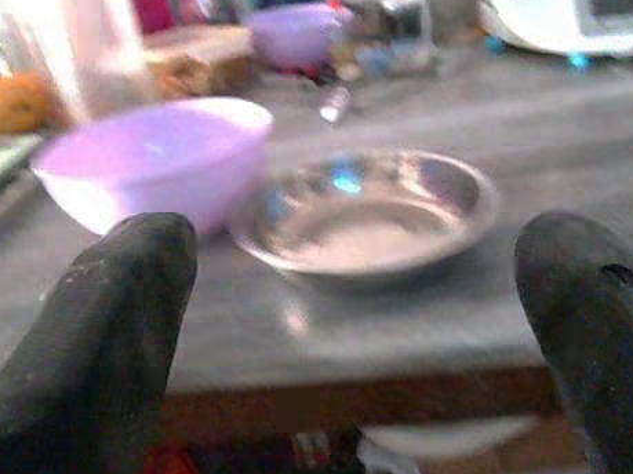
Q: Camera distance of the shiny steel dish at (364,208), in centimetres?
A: 34.3 cm
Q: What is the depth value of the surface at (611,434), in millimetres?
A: 73 mm
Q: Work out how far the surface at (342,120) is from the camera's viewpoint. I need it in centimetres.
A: 52.8 cm
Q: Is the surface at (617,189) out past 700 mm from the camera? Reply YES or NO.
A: NO
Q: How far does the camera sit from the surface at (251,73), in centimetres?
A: 67.2 cm
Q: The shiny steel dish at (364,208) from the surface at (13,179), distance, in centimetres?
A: 32.6 cm
